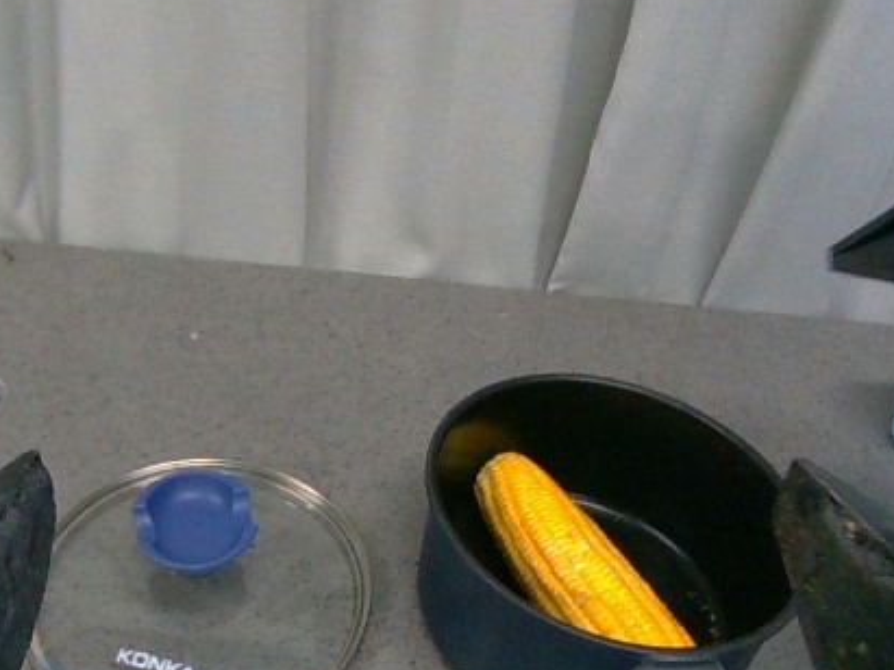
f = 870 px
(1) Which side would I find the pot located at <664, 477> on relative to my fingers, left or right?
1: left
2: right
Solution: 2
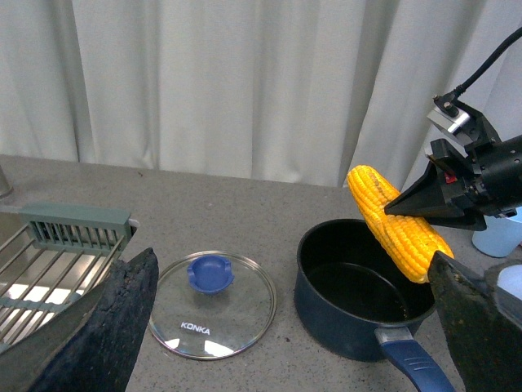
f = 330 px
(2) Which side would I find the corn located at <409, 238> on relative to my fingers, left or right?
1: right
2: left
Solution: 1
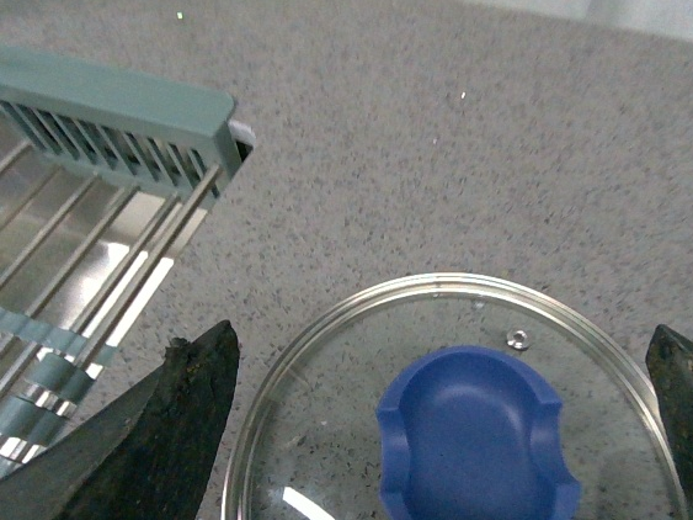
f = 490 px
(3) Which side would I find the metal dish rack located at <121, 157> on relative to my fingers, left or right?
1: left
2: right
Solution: 1
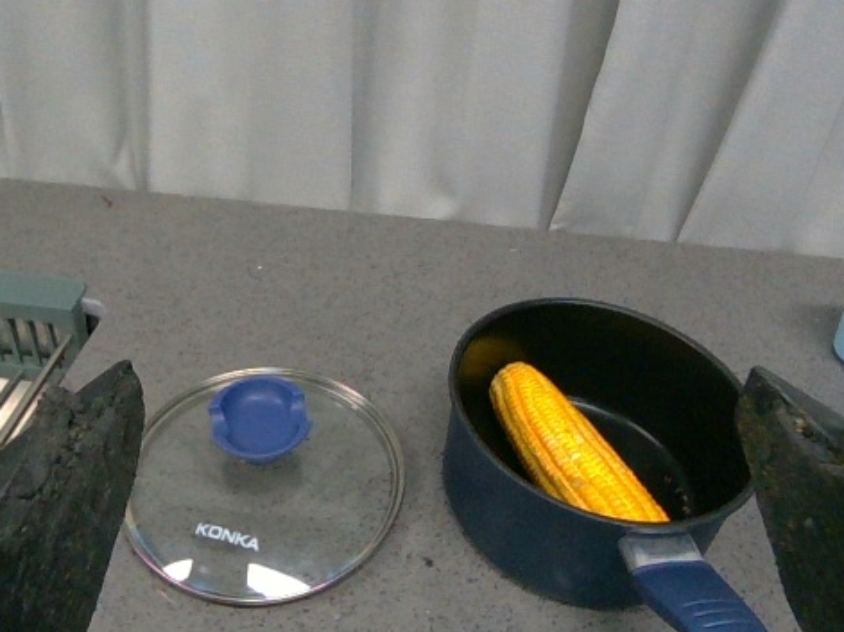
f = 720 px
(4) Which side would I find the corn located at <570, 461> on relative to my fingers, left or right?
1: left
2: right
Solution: 2
